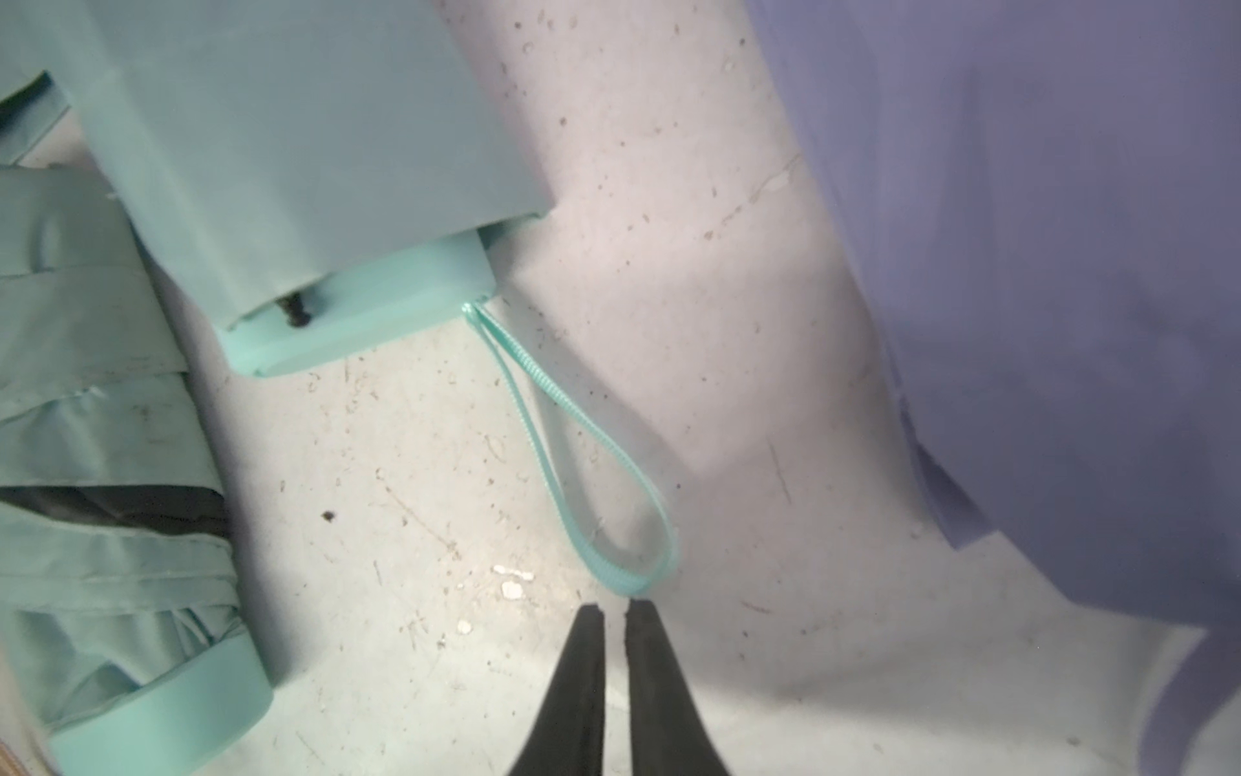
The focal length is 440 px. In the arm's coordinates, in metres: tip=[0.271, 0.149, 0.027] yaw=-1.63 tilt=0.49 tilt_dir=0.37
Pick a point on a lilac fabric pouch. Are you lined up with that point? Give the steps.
Lilac fabric pouch: pixel (1018, 136)
Going straight down, the gripper lands at: (627, 599)
Gap right in the picture ≈ 0.057 m
Gap up in the picture ≈ 0.081 m
Picture right, in the arm's axes = (cos(yaw), sin(yaw)) = (cos(-1.63), sin(-1.63)) = (-0.059, -0.998)
Picture up, in the arm's axes = (-sin(yaw), cos(yaw)) = (0.998, -0.059)
Move = gap right × picture right + gap up × picture up = 0.057 × (-0.059, -0.998) + 0.081 × (0.998, -0.059) = (0.077, -0.062) m
New position = tip + move = (0.271, 0.149) + (0.077, -0.062) = (0.348, 0.087) m
Length of the move = √(0.077² + (-0.062)²) = 0.099 m
Lined up (within 0.02 m)? 0.099 ≥ 0.02, so no
